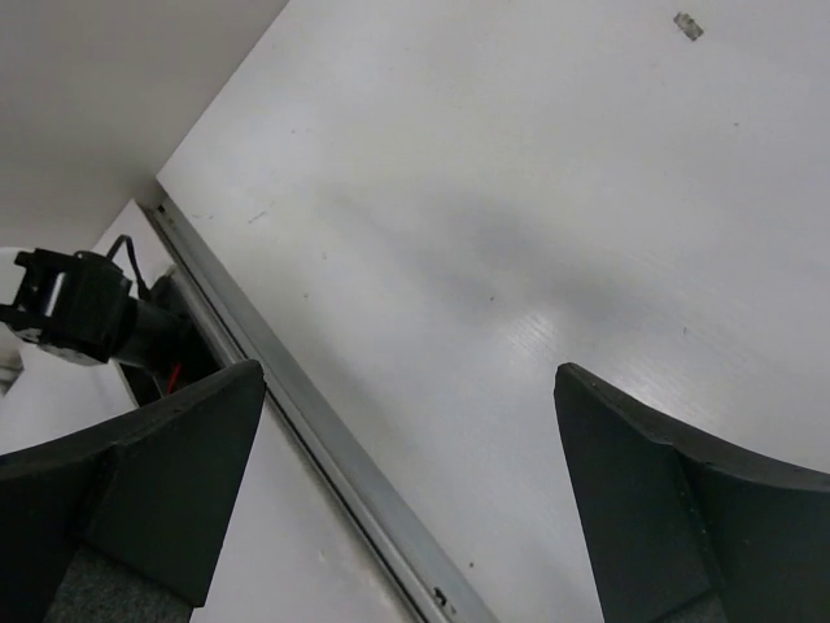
Is the small scrap @ (x=687, y=24) beyond where the jaws end up after a 60 centimetres advance along their pointing direction?
A. Yes
B. No
Answer: B
Would you need to slide right to line up with the small scrap @ (x=687, y=24)?
A. No
B. Yes
Answer: B
From the wrist camera, does the metal rail @ (x=324, y=441) show up left or right of the gripper?
A. right
B. left
Answer: B
Would the metal rail @ (x=324, y=441) remain out ahead of the end effector after it moves 20 centimetres forward?
A. No
B. Yes
Answer: A
